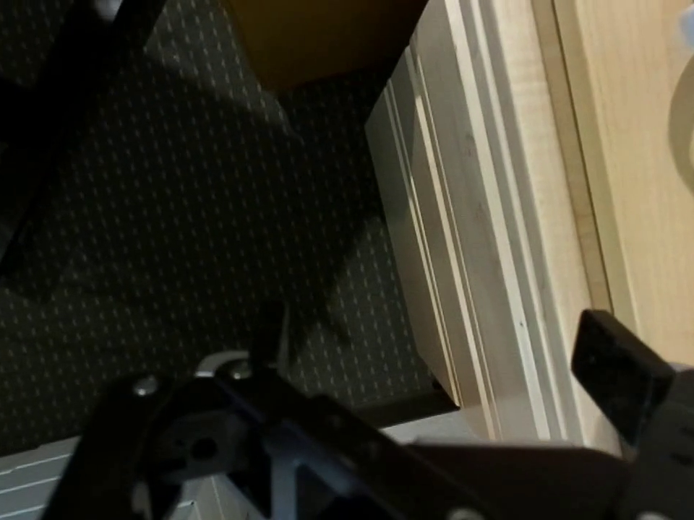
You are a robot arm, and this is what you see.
Distance of the point at (228, 102) from the lens? No need to be exact.
approx. 92 cm
Distance of the point at (578, 339) from the lens? No need to be exact.
approx. 16 cm
Distance of the point at (376, 190) from the lens? No need to be exact.
approx. 94 cm
